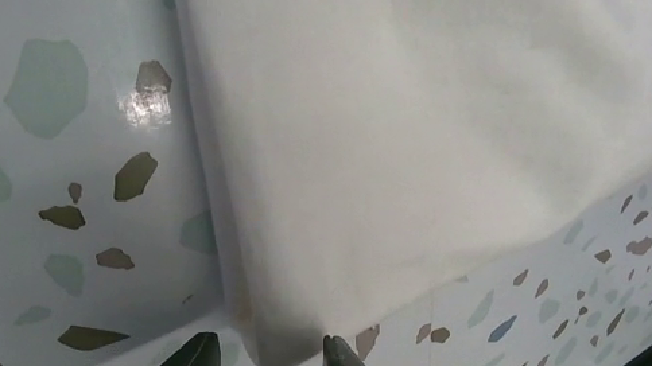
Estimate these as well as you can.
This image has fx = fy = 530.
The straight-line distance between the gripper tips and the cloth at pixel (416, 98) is 3.1 inches.
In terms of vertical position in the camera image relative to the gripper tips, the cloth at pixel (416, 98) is further up.
